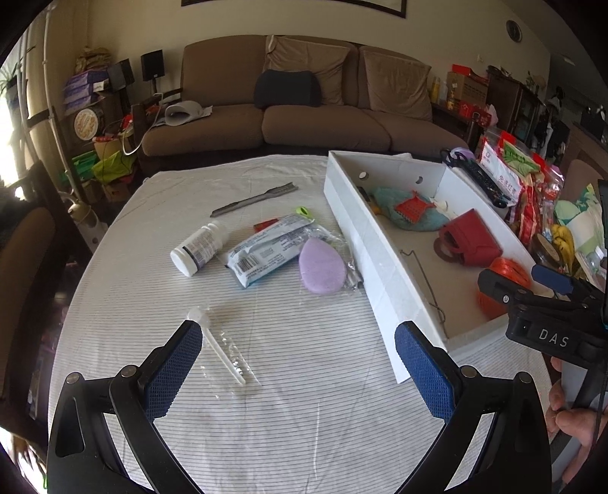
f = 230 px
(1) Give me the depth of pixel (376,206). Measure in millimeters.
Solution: Close to 460 millimeters.
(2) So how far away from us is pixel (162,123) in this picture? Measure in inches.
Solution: 35.3 inches or so.
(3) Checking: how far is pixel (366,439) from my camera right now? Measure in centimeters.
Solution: Approximately 18.8 centimeters.
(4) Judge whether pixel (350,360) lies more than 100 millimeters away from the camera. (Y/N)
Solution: Y.
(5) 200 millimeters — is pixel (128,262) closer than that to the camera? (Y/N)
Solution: N.
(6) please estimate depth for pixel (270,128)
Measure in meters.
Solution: 0.942 meters.
